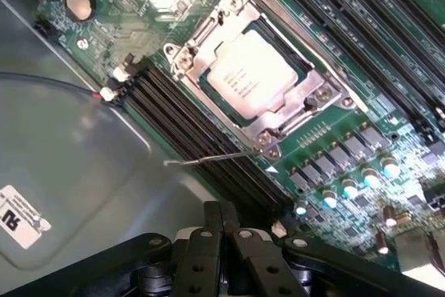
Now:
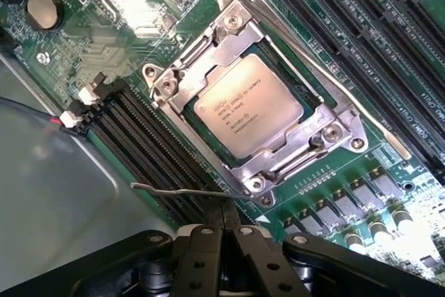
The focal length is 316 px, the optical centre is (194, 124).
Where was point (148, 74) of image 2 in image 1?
[168, 52]
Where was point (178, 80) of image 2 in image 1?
[192, 56]
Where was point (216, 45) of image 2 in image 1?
[222, 24]
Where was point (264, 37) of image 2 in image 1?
[261, 15]
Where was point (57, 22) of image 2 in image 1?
[91, 14]
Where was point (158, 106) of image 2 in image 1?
[178, 79]
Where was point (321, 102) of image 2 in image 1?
[312, 68]
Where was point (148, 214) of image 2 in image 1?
[177, 169]
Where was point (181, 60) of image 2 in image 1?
[194, 39]
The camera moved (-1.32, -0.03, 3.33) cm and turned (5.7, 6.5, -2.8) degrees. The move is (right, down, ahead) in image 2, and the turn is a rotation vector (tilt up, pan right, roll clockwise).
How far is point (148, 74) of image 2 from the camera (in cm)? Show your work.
In image 1: (168, 52)
Lens distortion: small
With the camera's turn undone = (168, 52) rotated by (-5.7, -6.5, 2.8) degrees = (135, 82)
Disparity in x = 135 − 148 = -13 px
Pixels from centre = 135 − 194 = -59 px
Depth = (focal length × move right − pixels from centre × move ahead) / disparity = (316 × (-1.32) − (-59) × 3.33) / (-13) = (-417.12 − (-196.47)) / (-13) = -220.65 / (-13) = 17.0 cm
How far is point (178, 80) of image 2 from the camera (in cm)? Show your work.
In image 1: (192, 56)
Lens distortion: small
With the camera's turn undone = (192, 56) rotated by (-5.7, -6.5, 2.8) degrees = (159, 87)
Disparity in x = 159 − 178 = -19 px
Pixels from centre = 159 − 194 = -35 px
Depth = (focal length × move right − pixels from centre × move ahead) / disparity = (316 × (-1.32) − (-35) × 3.33) / (-19) = (-417.12 − (-116.55)) / (-19) = -300.57 / (-19) = 15.8 cm
